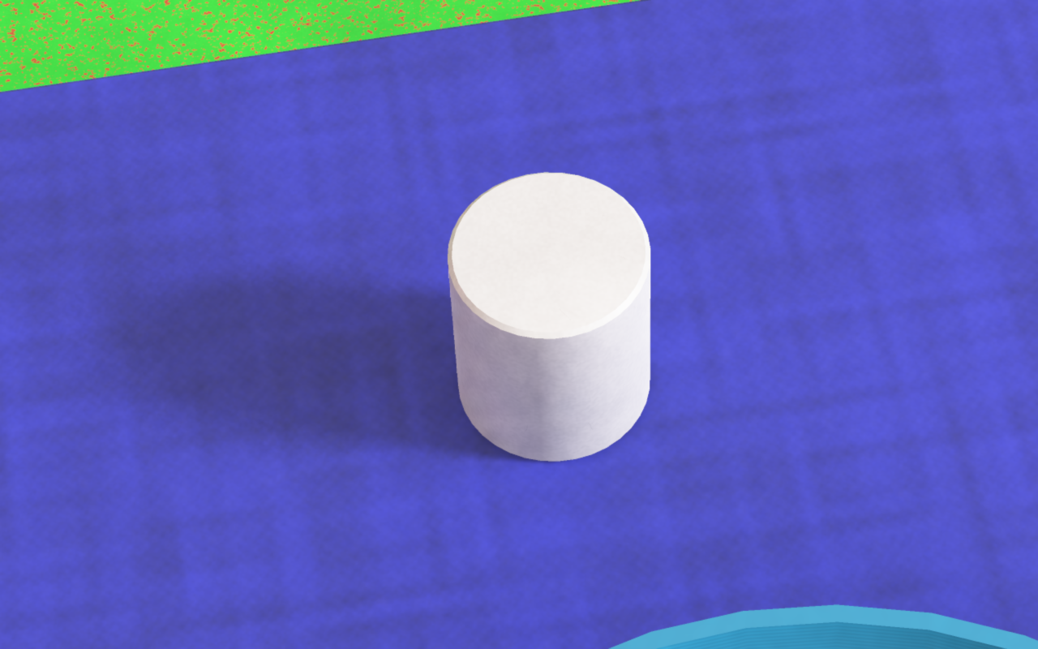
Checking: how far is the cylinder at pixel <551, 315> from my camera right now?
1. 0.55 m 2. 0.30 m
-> 1
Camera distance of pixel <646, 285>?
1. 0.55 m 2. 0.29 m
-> 1
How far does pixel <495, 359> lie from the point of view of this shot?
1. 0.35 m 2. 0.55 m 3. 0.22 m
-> 2
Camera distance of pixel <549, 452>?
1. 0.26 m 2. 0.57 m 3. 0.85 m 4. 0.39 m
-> 2
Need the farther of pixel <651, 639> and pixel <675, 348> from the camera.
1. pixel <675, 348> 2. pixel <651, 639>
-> 1
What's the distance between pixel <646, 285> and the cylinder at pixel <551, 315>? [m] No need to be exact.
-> 0.02 m
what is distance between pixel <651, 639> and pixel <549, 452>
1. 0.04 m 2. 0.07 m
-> 2
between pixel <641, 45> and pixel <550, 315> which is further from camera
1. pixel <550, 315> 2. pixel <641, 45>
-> 2
